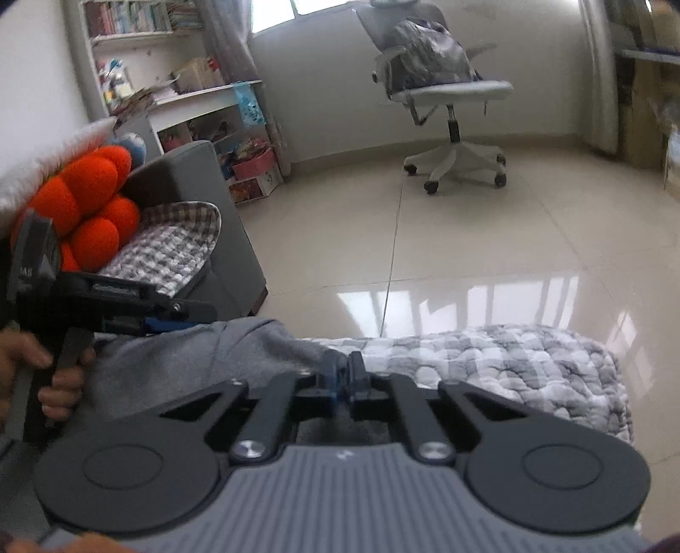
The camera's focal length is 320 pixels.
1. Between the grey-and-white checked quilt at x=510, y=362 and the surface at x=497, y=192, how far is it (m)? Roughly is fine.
1.28 meters
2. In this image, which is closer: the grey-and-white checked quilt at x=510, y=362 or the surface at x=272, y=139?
the grey-and-white checked quilt at x=510, y=362
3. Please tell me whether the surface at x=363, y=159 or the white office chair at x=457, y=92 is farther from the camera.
the surface at x=363, y=159
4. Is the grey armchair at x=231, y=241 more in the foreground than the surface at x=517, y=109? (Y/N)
Y
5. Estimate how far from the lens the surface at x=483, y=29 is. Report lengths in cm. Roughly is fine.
133 centimeters
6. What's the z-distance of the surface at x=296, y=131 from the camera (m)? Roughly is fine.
1.98 meters
